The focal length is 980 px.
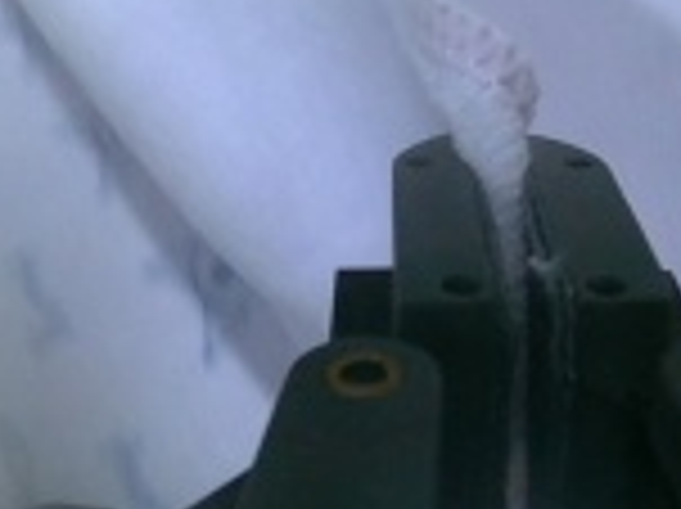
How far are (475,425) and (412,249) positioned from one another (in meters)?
0.016

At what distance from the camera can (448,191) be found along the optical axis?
9.5 cm

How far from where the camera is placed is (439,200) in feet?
0.309

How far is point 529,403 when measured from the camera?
8.8 centimetres

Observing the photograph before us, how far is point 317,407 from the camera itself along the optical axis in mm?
68

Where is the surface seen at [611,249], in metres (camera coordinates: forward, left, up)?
(0.082, -0.023, 0.000)

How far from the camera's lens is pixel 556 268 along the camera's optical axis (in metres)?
0.082

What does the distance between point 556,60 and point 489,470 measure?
0.154 meters

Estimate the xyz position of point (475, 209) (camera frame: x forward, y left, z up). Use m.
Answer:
(0.092, -0.013, 0.004)

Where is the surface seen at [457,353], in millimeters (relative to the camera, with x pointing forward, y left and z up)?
(78, -9, -8)

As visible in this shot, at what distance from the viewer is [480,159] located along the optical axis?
0.347 ft

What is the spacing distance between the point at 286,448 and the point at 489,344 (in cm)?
2.1

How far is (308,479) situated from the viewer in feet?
0.201

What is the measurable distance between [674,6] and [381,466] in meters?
0.179

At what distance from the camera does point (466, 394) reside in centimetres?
7.9

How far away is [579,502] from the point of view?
0.267ft

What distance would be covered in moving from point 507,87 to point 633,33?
0.360 feet
